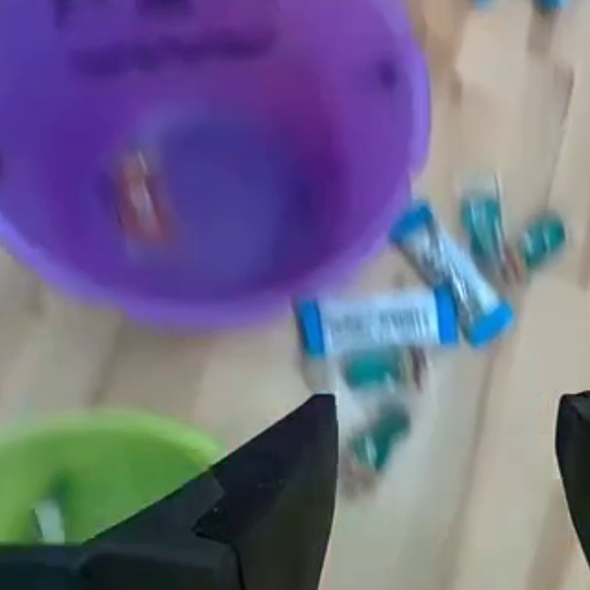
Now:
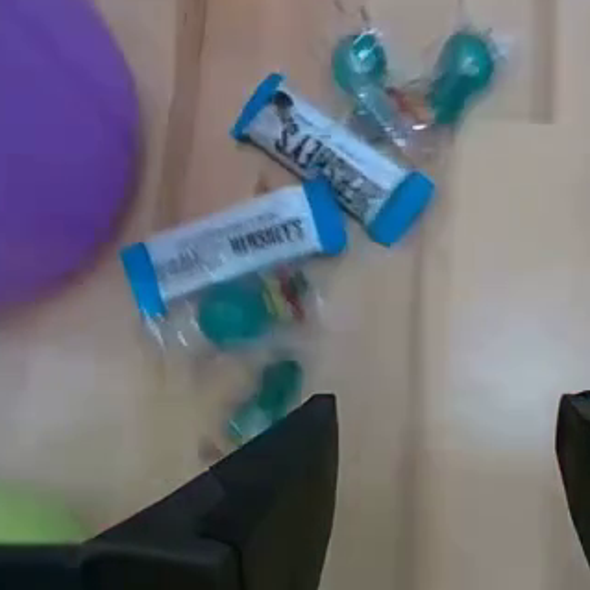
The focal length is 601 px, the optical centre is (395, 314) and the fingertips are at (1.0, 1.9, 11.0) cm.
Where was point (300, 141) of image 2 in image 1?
[437, 256]
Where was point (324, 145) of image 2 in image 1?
[452, 264]
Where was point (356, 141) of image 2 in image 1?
[471, 268]
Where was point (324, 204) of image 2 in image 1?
[445, 305]
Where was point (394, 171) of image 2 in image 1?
[491, 295]
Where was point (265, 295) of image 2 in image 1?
[399, 361]
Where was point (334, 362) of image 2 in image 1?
[429, 422]
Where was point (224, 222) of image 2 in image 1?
[378, 302]
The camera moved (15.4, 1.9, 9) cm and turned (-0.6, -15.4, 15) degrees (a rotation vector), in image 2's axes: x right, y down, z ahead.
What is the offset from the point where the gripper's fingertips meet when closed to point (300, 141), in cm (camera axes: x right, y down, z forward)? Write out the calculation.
Same point in image 1: (437, 256)
Lens distortion: small
With the camera's turn undone = (437, 256) rotated by (0.6, 15.4, -15) degrees = (586, 215)
Disparity in x = 586 - 300 = 286 px
Pixels from centre = 586 - 395 = 191 px
Depth = (focal length × move right - pixels from centre × move ahead) / disparity = (601 × 15.4 - 191 × 9) / 286 = (9255.4 - 1719) / 286 = 7536.4 / 286 = 26.4 cm
Right of the camera = (x - centre x) × depth / focal length = (300 - 395) × 26.4 / 601 = -4.2 cm
Down from the camera = (y - centre y) × depth / focal length = (141 - 314) × 26.4 / 601 = -7.6 cm
From the fingertips = (right, down, depth) - fingertips = (-4.2, -7.6, 26.4) - (1.0, 1.9, 11.0) = (-5.2, -9.5, 15.4) cm
Would the fingertips close on that exact spot? no
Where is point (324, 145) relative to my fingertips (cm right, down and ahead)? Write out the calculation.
Same point in image 1: (452, 264)
Lens distortion: small
With the camera's turn undone = (452, 264) rotated by (0.6, 15.4, -15) degrees = (604, 219)
Disparity in x = 604 - 324 = 280 px
Pixels from centre = 604 - 395 = 209 px
Depth = (focal length × move right - pixels from centre × move ahead) / disparity = (601 × 15.4 - 209 × 9) / 280 = (9255.4 - 1881) / 280 = 7374.4 / 280 = 26.3 cm
Right of the camera = (x - centre x) × depth / focal length = (324 - 395) × 26.3 / 601 = -3.1 cm
Down from the camera = (y - centre y) × depth / focal length = (145 - 314) × 26.3 / 601 = -7.4 cm
From the fingertips = (right, down, depth) - fingertips = (-3.1, -7.4, 26.3) - (1.0, 1.9, 11.0) = (-4.1, -9.3, 15.3) cm
Would the fingertips close on that exact spot? no
